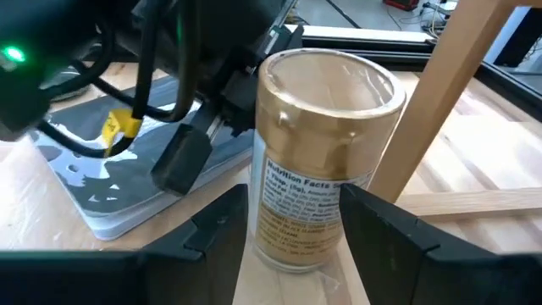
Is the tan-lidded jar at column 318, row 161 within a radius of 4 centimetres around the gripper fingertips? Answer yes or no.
Yes.
